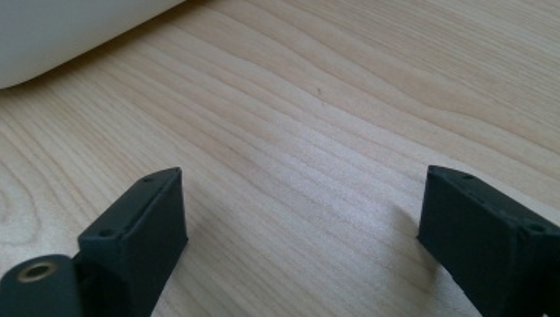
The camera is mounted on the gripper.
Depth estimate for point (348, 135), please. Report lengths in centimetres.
12.4 centimetres
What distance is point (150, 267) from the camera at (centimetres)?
6.8 centimetres
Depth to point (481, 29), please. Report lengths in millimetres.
154 millimetres
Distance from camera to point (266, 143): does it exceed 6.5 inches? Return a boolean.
false
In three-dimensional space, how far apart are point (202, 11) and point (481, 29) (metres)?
0.129 metres
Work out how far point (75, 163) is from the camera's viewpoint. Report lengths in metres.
0.116 metres
